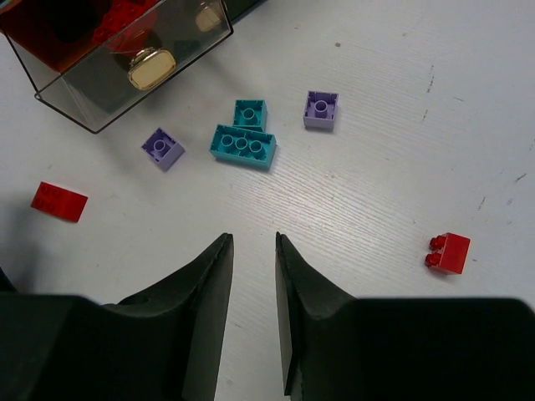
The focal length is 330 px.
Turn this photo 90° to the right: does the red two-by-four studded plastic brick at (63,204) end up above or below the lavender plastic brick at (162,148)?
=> Above.
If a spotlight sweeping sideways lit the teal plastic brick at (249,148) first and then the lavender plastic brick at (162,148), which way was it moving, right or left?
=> Left.
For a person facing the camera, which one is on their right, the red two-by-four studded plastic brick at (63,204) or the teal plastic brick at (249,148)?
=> The red two-by-four studded plastic brick.
